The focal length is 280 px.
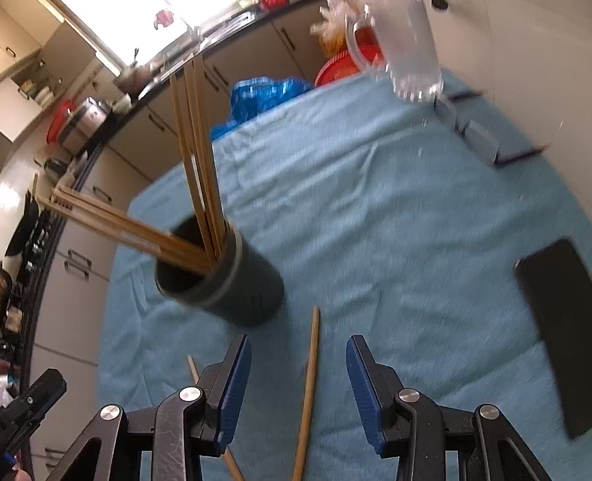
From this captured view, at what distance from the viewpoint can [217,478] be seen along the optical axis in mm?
191

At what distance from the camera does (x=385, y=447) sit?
5.9cm

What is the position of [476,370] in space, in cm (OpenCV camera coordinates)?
(13.8, 9.5, 16.0)

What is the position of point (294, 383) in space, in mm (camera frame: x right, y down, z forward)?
(-2, 124, 219)

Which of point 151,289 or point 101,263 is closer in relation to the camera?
point 151,289

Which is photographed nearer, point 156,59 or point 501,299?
point 501,299

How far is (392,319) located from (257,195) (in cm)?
23.9

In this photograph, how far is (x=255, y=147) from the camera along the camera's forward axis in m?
0.434

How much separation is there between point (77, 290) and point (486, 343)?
1234 millimetres

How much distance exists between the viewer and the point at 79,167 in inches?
42.77

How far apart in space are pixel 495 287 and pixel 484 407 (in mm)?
164

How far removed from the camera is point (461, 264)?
8.21 inches

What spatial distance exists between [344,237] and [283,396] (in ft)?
0.533

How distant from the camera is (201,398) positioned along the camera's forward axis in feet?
0.226

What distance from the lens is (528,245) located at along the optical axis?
18.4cm

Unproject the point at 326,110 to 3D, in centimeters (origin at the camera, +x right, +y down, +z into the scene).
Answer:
(4.8, -21.0, 40.9)

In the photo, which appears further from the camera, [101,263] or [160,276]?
[101,263]

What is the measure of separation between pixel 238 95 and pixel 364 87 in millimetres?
546

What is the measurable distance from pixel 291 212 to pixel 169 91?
1264 millimetres

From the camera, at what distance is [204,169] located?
0.183 meters

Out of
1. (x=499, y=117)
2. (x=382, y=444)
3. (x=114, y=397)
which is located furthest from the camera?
(x=114, y=397)

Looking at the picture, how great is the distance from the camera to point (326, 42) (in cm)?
89.6

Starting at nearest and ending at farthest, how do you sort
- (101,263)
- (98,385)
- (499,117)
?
(499,117)
(98,385)
(101,263)
